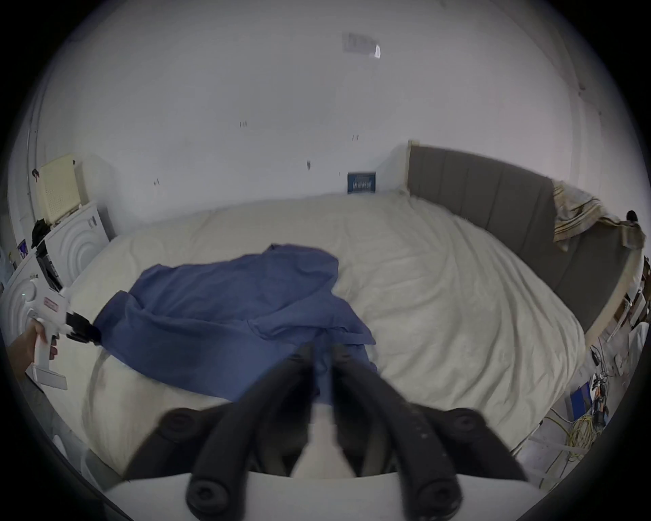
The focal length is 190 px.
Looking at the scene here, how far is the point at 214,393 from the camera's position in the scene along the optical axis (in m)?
0.214

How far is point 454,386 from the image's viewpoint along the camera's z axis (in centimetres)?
20.8

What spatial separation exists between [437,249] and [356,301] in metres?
0.308

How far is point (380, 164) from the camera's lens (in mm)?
1043

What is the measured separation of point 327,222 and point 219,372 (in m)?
0.571

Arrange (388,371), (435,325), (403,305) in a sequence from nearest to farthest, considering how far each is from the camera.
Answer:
1. (388,371)
2. (435,325)
3. (403,305)

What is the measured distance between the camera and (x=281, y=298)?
1.194ft

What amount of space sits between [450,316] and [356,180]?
0.966 meters

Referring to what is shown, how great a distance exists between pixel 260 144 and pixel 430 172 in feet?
2.913

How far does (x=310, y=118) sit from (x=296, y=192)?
43.6cm

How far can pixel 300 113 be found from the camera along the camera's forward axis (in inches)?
32.51

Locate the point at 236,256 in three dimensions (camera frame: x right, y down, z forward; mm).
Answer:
(-260, -14, 522)

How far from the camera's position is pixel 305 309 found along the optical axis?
318 millimetres

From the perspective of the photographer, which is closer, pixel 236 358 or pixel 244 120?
pixel 236 358

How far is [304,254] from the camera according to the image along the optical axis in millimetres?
440

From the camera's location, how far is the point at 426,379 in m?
0.230

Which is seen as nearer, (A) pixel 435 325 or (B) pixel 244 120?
(A) pixel 435 325

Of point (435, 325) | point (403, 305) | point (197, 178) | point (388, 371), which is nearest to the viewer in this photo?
point (388, 371)

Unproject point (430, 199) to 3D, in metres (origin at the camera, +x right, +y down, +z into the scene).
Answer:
(0.511, -0.300, 0.826)

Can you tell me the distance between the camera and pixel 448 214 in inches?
26.41

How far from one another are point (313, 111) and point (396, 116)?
49.2 centimetres

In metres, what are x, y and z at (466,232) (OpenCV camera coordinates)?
(0.473, -0.097, 0.535)

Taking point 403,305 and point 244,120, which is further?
point 244,120
